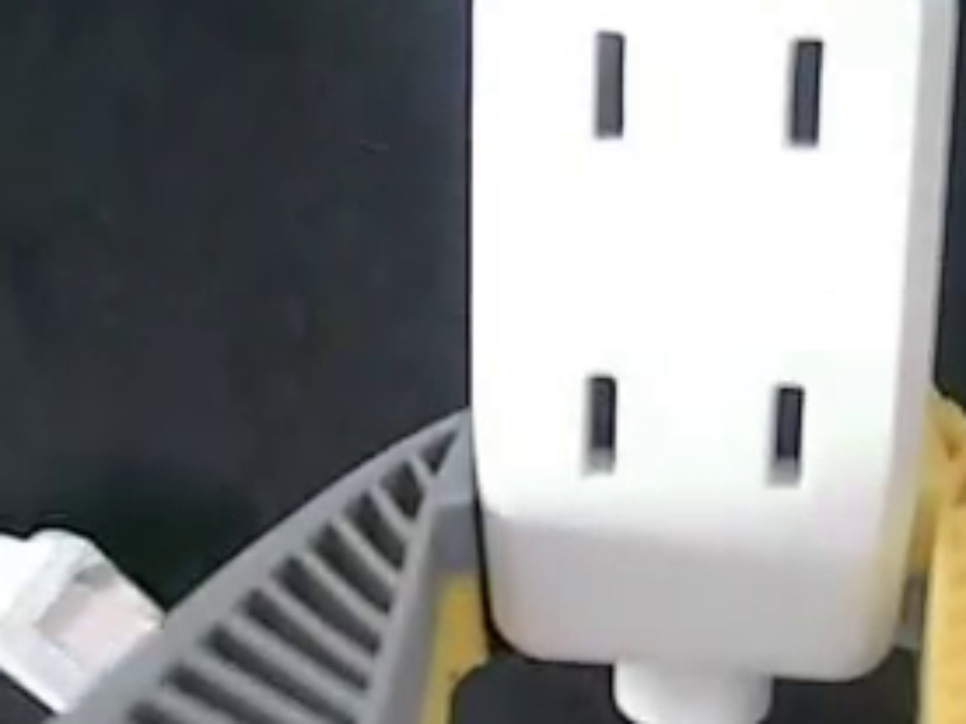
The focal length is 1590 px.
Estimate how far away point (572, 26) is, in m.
0.109
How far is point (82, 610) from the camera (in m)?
0.172
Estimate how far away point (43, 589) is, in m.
0.171
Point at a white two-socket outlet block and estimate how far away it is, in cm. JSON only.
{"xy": [712, 106], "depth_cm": 10.8}
